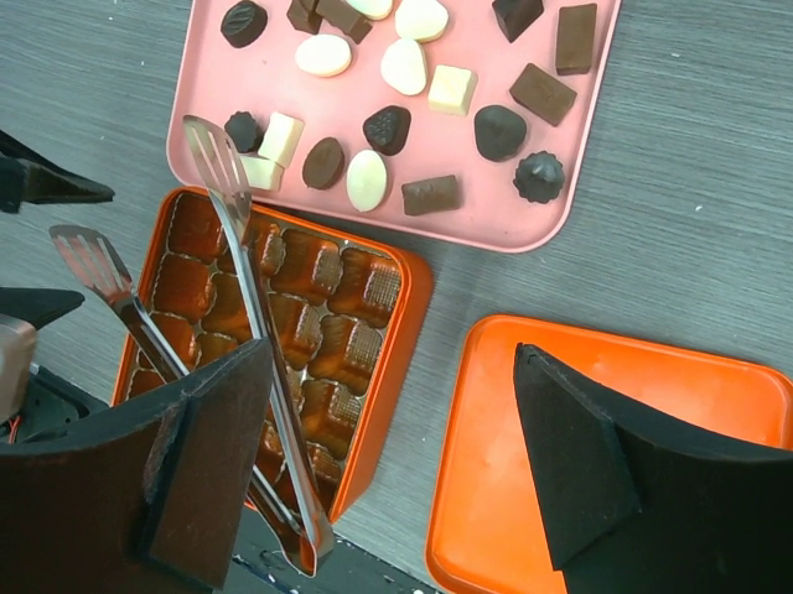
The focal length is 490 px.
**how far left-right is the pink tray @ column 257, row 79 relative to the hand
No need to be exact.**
Left 0.11 meters

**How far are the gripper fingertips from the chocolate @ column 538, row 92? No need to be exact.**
0.22 meters

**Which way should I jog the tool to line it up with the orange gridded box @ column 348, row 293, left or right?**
Left

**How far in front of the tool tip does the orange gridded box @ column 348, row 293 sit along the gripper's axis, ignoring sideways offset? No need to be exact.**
0.13 meters

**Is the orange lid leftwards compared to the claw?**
No

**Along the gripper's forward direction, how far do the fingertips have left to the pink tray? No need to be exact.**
0.28 meters

